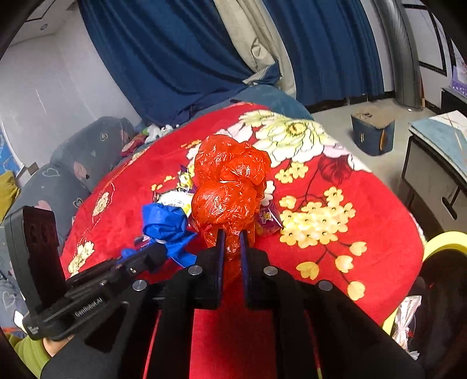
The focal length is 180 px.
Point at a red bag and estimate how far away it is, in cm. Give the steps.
Position in the image: (230, 186)
Opposite edges: (195, 189), (261, 203)
Apparent size = √((261 − 195)² + (203 − 189)²) = 67 px
Actual size ≈ 5.0 cm
Depth = focal length × actual size / apparent size = 180 × 5.0 / 67 = 13.4 cm
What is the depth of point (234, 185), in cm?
12.7
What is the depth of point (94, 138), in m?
1.26
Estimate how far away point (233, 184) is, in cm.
12.8
